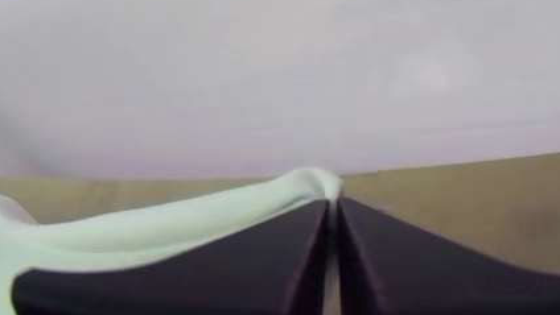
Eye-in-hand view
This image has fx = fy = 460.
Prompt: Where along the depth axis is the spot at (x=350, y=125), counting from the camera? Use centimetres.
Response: Looks like 41.1 centimetres.

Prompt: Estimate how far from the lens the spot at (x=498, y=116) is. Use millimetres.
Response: It's about 360 millimetres away.

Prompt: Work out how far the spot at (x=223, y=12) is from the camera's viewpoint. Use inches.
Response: 13.2 inches, roughly.

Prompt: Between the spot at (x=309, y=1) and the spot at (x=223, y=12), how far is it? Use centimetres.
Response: roughly 7.0 centimetres

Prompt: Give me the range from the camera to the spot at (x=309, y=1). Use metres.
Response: The camera is 0.309 metres from the spot at (x=309, y=1).

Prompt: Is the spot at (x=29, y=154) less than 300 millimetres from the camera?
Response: no

